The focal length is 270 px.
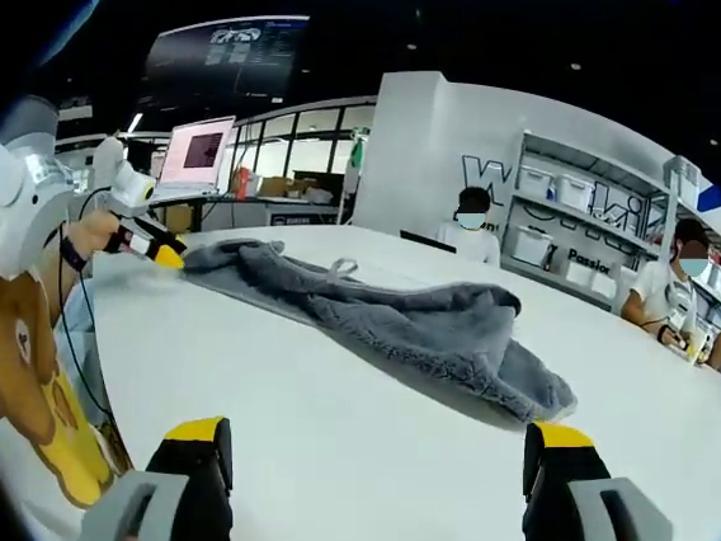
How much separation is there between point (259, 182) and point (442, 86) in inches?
94.46

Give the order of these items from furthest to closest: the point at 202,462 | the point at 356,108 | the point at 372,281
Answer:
the point at 356,108 > the point at 372,281 > the point at 202,462

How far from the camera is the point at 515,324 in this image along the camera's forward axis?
436 mm

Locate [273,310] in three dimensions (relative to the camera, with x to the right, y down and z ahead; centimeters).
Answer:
(-11.7, 5.2, 34.2)

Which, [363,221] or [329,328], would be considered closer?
[329,328]

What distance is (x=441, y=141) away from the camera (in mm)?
2547

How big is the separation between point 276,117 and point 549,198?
15.871 ft

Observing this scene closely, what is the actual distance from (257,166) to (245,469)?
18.178ft

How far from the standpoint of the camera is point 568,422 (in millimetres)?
184

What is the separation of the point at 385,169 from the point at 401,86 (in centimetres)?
110.1

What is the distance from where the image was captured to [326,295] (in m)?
0.368

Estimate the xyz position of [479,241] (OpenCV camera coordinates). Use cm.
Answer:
(81.5, -21.1, 171.9)

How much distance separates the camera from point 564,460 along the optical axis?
0.051 m

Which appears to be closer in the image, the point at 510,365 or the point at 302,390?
the point at 302,390

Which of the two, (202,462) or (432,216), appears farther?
(432,216)

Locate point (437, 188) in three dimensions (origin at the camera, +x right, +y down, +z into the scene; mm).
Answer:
(786, -870, 2630)

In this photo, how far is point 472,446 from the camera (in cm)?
16.5

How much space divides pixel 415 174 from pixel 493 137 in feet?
3.084

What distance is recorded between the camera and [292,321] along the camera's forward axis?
0.327 m

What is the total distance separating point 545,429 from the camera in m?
0.073

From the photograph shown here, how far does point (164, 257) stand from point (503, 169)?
2.763m

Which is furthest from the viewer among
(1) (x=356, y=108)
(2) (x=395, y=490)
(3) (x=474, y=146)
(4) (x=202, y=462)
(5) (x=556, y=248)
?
(1) (x=356, y=108)

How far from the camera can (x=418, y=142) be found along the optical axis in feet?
8.659
